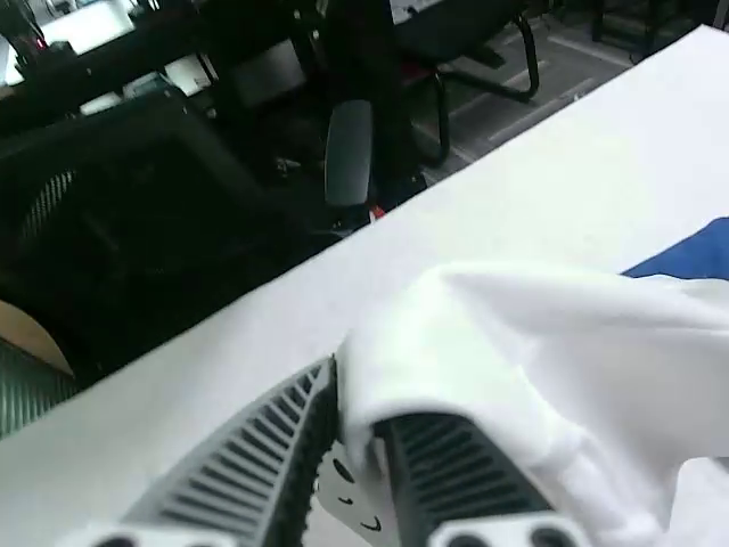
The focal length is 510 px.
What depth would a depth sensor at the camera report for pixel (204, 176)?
50.1 centimetres
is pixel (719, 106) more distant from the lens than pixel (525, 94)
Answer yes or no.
no
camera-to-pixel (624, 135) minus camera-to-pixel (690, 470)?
21.1 centimetres
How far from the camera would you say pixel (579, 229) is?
48.1 centimetres
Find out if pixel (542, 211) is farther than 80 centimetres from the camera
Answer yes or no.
no
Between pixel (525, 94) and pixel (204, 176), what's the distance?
154.3 centimetres
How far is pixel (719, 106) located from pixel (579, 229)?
21.9 centimetres
